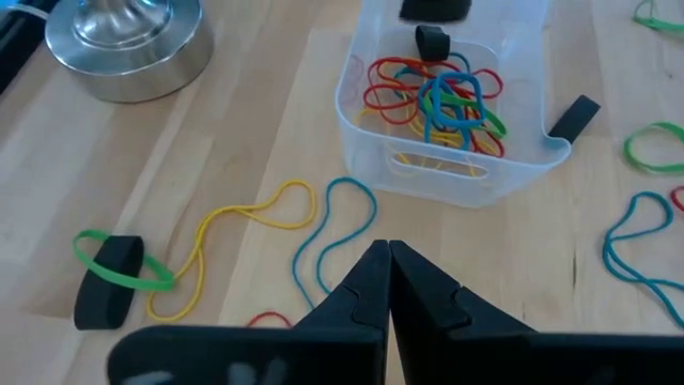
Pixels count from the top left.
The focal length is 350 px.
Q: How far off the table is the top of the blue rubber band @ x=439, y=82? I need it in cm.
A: 3.0 centimetres.
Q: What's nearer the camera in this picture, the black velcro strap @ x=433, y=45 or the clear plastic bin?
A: The black velcro strap.
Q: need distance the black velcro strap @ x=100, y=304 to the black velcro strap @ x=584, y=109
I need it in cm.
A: 38.6 centimetres.
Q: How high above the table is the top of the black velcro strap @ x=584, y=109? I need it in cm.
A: 1.5 centimetres.
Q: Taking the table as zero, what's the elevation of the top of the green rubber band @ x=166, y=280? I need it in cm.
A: 2.3 centimetres.
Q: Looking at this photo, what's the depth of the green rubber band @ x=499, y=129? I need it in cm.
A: 29.0 centimetres.
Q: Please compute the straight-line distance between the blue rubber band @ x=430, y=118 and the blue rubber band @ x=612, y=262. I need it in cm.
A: 17.1 centimetres.
